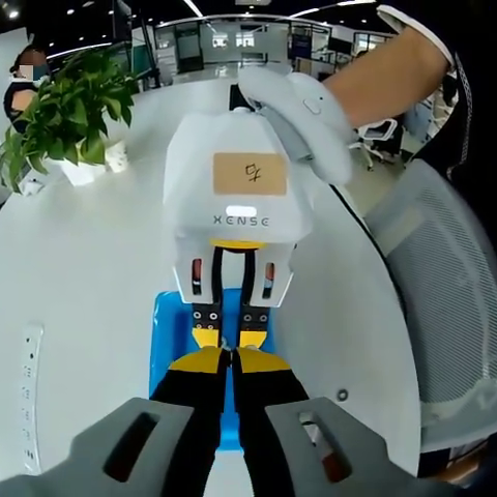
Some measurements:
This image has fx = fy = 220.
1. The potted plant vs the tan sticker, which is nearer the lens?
The tan sticker
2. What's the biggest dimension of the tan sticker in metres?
About 0.026 m
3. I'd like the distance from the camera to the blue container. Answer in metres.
About 0.241 m
